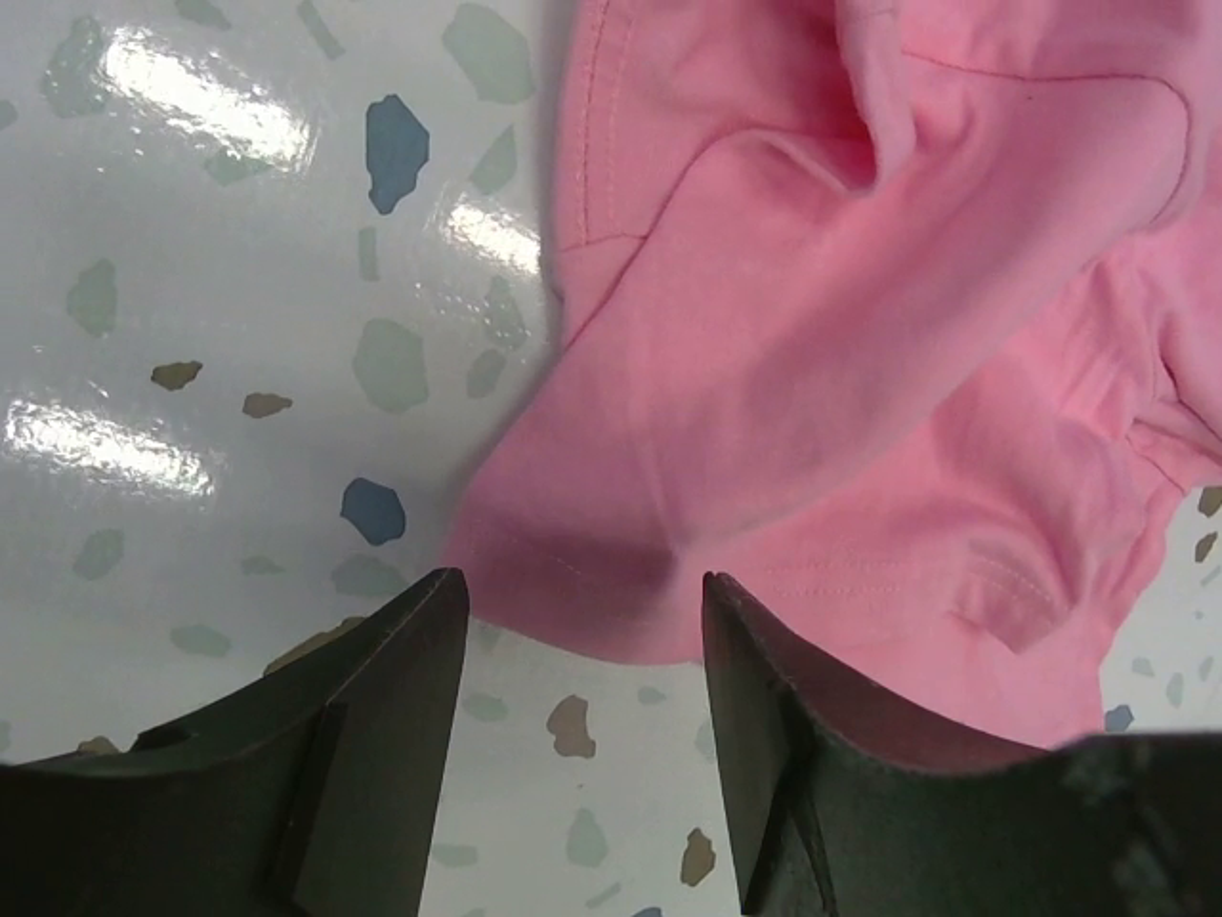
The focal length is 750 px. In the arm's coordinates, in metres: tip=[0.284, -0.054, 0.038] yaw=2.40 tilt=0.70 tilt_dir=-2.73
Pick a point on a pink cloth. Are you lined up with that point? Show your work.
Pink cloth: at (888, 258)
Going straight down, the gripper lands at: (556, 554)
Error right in the image ≈ 0.078 m
Error up in the image ≈ 0.066 m
Image right, in the arm's axes = (cos(yaw), sin(yaw)) = (cos(2.40), sin(2.40)) = (-0.737, 0.675)
Image up, in the arm's axes = (-sin(yaw), cos(yaw)) = (-0.675, -0.737)
Move = error right × image right + error up × image up = 0.078 × (-0.737, 0.675) + 0.066 × (-0.675, -0.737) = (-0.102, 0.004) m
Goal = tip + move = (0.284, -0.054) + (-0.102, 0.004) = (0.182, -0.050) m
Length of the move = √((-0.102)² + 0.004²) = 0.102 m
Lined up (within 0.02 m)? 0.102 ≥ 0.02, so no
